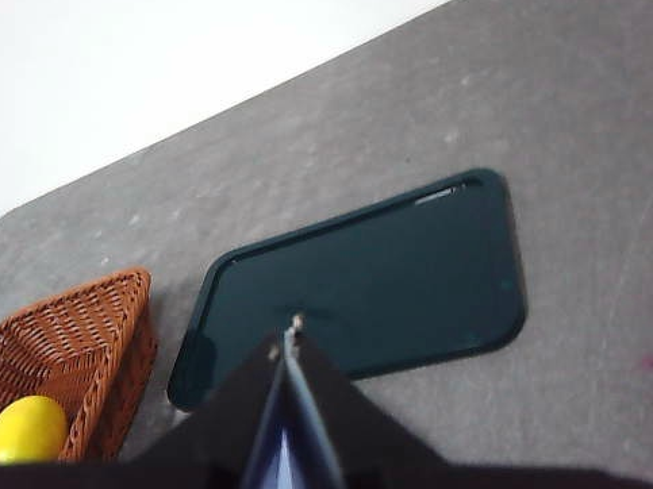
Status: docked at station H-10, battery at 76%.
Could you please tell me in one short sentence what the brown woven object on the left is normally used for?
It is normally used for holding or carrying things.
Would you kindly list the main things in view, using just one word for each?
Tray, basket, lemon, gripper
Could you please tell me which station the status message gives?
Station H-10
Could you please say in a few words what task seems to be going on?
Gripper reaching over a dark surface item
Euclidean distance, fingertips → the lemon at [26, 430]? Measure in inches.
15.3 inches.
